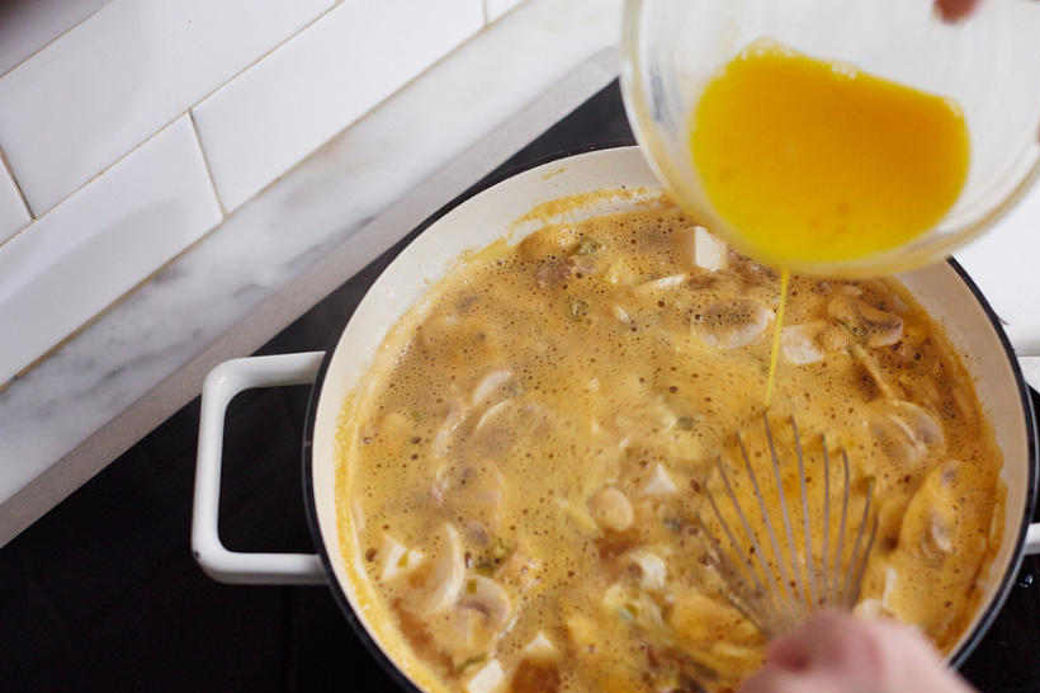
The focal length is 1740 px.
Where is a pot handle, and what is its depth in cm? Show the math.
Position in the image: (211, 468)
Opposite edges: (239, 583), (246, 357)
Span in the image = √((246 − 239)² + (583 − 357)²) = 226 px
Real span ≈ 8.7 cm
Distance from the camera = focal length × real span ÷ span in the image = 1740 × 8.7 ÷ 226 = 67.0 cm
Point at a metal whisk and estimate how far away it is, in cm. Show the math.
Position in the image: (786, 554)
Opposite edges: (764, 414), (807, 614)
Span in the image = √((807 − 764)² + (614 − 414)²) = 205 px
Real span ≈ 8.3 cm
Distance from the camera = focal length × real span ÷ span in the image = 1740 × 8.3 ÷ 205 = 70.4 cm
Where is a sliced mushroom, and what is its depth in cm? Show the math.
Position in the image: (934, 512)
Opposite edges: (922, 551), (950, 461)
Span in the image = √((950 − 922)² + (551 − 461)²) = 94 px
Real span ≈ 3.9 cm
Distance from the camera = focal length × real span ÷ span in the image = 1740 × 3.9 ÷ 94 = 72.2 cm
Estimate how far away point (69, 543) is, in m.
0.755
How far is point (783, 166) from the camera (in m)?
0.658
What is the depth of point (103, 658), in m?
0.732
